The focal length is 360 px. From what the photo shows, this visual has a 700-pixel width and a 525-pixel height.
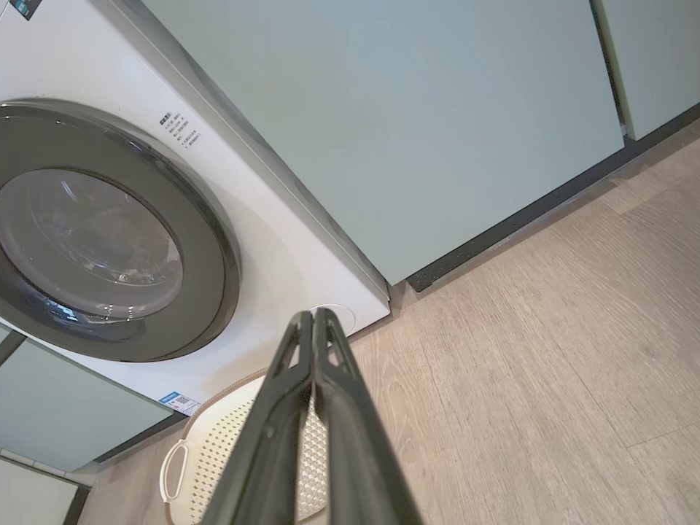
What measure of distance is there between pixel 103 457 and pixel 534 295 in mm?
1256

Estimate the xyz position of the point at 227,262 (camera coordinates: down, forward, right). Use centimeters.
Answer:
(0.0, 53.6, -19.0)

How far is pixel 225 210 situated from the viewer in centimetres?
52.4

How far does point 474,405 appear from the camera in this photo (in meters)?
0.530

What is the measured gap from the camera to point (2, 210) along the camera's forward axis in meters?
0.480

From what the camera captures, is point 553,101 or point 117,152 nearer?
point 117,152

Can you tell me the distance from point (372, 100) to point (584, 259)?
0.411 metres

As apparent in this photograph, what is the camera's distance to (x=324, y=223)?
1.912 feet

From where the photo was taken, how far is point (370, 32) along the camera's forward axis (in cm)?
42.2

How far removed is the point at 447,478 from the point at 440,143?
462mm

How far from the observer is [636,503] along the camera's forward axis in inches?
14.77

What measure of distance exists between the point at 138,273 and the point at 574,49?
2.413 ft

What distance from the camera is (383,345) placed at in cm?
70.5

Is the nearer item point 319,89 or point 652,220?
point 319,89

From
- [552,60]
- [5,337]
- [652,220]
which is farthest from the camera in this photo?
[5,337]

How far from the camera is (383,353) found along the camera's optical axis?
692 millimetres

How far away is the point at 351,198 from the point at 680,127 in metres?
0.518

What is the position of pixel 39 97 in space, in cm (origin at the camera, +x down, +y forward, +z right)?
(-20.9, 39.4, -38.9)

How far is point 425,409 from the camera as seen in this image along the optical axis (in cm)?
56.9

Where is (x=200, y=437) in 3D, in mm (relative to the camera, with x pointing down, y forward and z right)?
(347, 670, -294)

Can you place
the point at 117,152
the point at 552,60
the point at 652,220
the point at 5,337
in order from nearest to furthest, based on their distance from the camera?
the point at 117,152
the point at 552,60
the point at 652,220
the point at 5,337

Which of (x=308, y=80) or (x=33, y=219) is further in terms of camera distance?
(x=33, y=219)

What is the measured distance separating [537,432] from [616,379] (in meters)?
0.113
